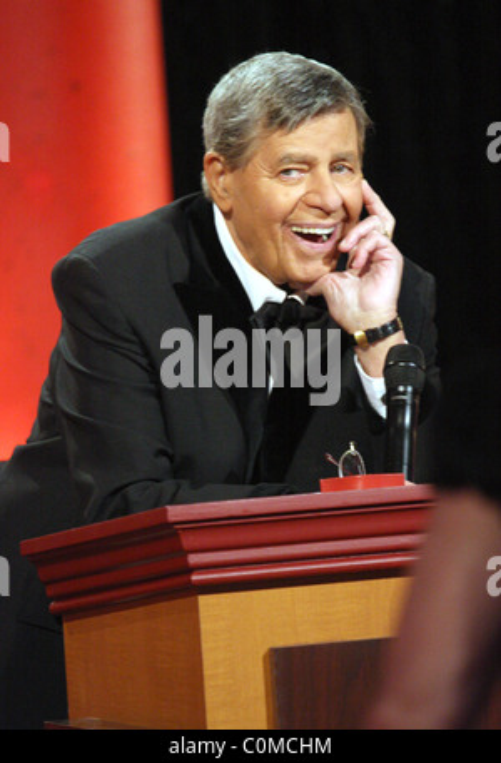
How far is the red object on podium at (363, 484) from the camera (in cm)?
809.9
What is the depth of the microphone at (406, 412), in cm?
823.3
